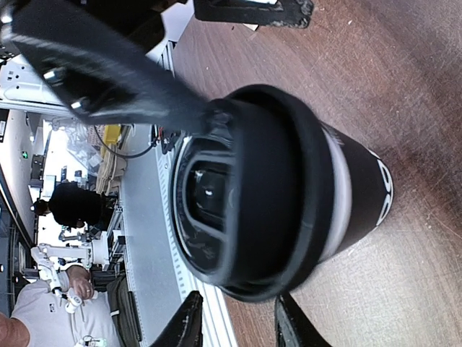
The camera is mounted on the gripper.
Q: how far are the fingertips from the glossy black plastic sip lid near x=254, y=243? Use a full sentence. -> Measured from the fingertips, the glossy black plastic sip lid near x=254, y=243 is 4.4 cm away.
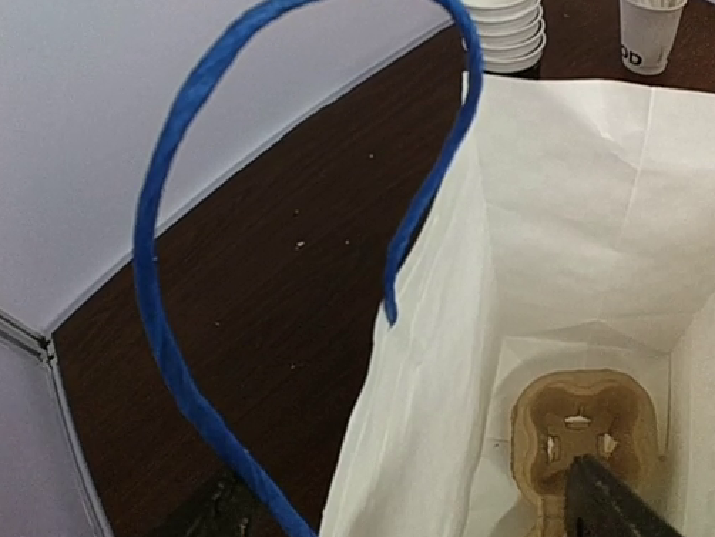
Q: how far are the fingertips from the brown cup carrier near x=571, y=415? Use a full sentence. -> Measured from the fingertips, the brown cup carrier near x=571, y=415 is 29.5 cm away.
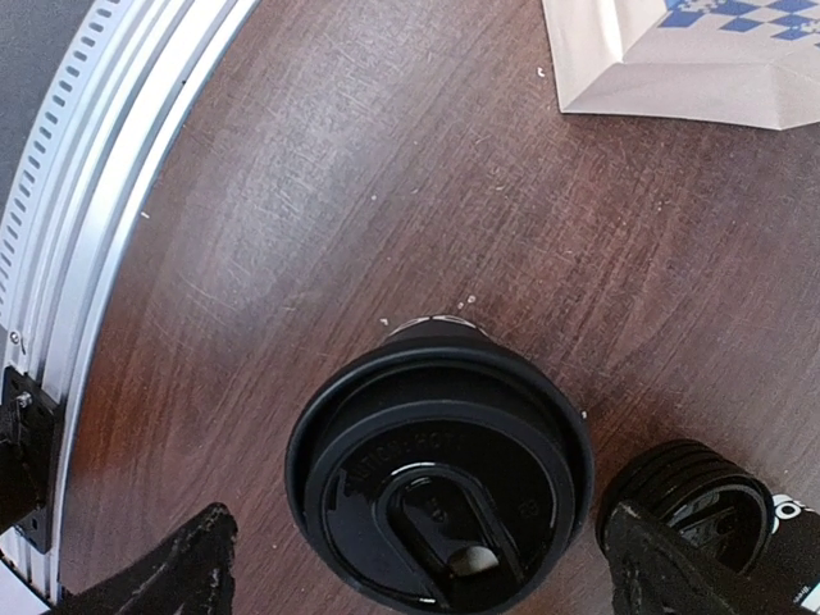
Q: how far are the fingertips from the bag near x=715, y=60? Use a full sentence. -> Measured from the fingertips, the bag near x=715, y=60 is 17.8 cm away.
